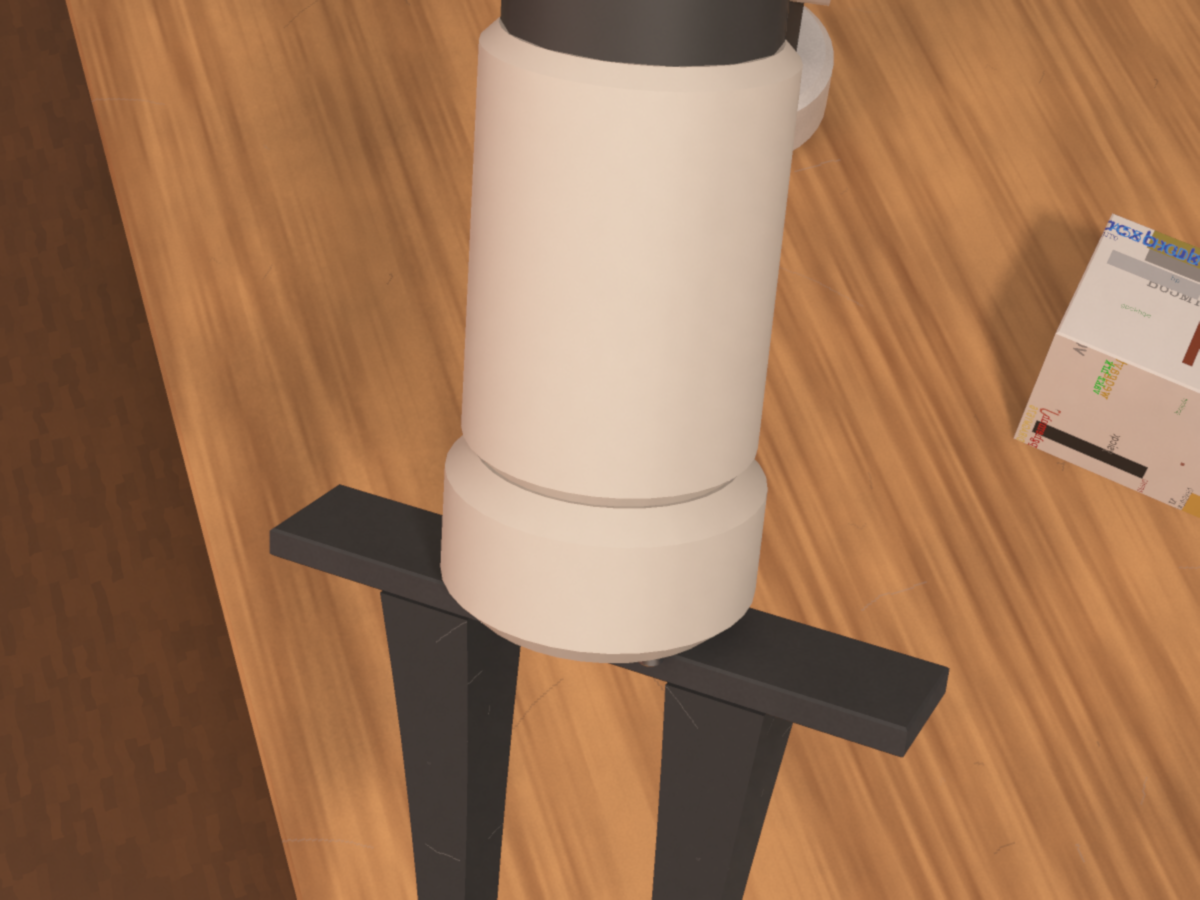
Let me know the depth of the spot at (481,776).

382mm

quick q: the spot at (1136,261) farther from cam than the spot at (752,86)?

yes

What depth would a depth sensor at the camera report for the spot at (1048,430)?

770mm

